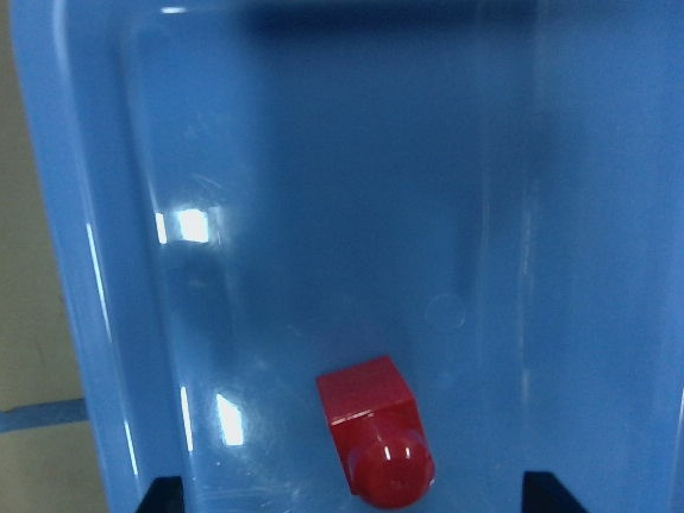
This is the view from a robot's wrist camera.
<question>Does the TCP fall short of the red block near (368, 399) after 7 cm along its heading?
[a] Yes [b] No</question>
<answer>b</answer>
